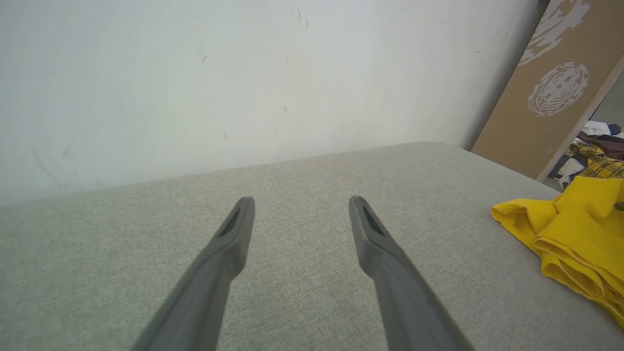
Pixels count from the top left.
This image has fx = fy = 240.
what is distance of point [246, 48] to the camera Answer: 403mm
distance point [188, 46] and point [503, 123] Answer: 1151mm
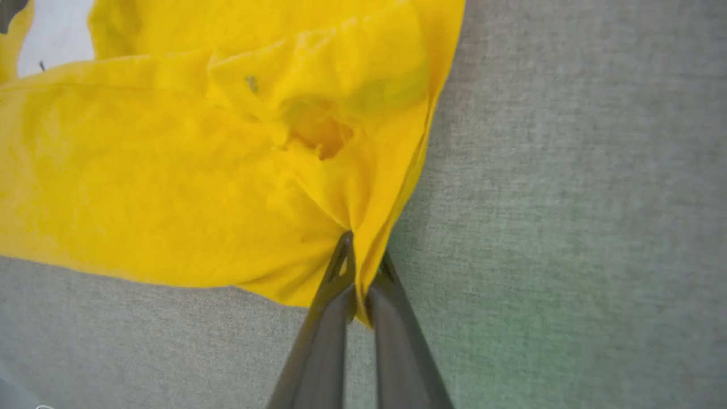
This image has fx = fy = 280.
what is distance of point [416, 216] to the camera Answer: 90mm
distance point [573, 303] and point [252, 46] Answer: 132mm
